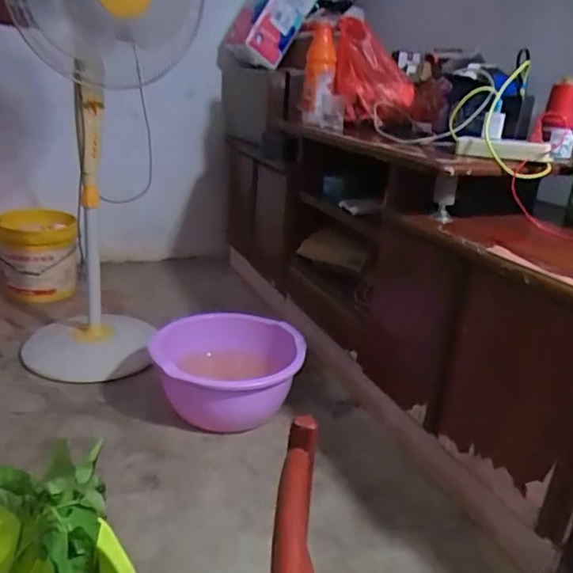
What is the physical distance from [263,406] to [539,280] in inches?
25.82

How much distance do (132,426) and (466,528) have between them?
2.534ft

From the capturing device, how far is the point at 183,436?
124.8 centimetres

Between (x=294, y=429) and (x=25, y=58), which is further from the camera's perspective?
(x=25, y=58)

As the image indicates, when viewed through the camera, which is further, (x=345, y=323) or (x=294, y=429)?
(x=345, y=323)

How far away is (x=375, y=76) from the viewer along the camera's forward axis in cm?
145.9

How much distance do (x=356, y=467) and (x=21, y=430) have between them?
771 mm

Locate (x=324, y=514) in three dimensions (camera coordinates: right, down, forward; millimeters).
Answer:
(75, 446, 1041)

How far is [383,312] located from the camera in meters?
1.38

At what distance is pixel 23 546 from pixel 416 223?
0.89 m

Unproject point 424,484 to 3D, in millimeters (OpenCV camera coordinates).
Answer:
(290, 416, 1117)

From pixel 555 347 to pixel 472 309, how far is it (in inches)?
7.28

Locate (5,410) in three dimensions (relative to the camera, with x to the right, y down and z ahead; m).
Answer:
(-0.678, 0.299, 1.287)

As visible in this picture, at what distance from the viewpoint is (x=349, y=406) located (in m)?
1.40

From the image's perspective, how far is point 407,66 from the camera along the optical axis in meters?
1.72

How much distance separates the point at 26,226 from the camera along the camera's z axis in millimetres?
1769

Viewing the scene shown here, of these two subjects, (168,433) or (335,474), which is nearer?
(335,474)

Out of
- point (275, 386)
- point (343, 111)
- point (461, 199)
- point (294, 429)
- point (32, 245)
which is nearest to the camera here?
point (294, 429)

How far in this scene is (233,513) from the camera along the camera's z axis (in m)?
1.06

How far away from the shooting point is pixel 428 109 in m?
1.48

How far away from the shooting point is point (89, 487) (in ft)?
2.51

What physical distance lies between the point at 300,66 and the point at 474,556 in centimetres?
154.0

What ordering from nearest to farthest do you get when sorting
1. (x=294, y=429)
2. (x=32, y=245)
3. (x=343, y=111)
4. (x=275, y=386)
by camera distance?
(x=294, y=429) < (x=275, y=386) < (x=343, y=111) < (x=32, y=245)
